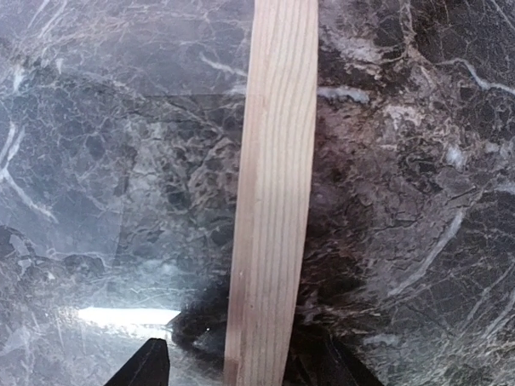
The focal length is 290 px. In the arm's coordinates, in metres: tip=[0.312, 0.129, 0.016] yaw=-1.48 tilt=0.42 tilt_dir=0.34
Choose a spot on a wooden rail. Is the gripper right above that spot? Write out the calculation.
Wooden rail: at (280, 97)
Spot straight below the gripper: (242, 353)
Gap right in the image ≈ 0.013 m
Gap up in the image ≈ 0.082 m
Image right, in the arm's axes = (cos(yaw), sin(yaw)) = (cos(-1.48), sin(-1.48)) = (0.091, -0.996)
Image up, in the arm's axes = (-sin(yaw), cos(yaw)) = (0.996, 0.091)
Move = gap right × image right + gap up × image up = 0.013 × (0.091, -0.996) + 0.082 × (0.996, 0.091) = (0.083, -0.005) m
New position = tip + move = (0.312, 0.129) + (0.083, -0.005) = (0.395, 0.124) m
Length of the move = √(0.083² + (-0.005)²) = 0.083 m
Lined up (within 0.02 m)? 0.083 ≥ 0.02, so no
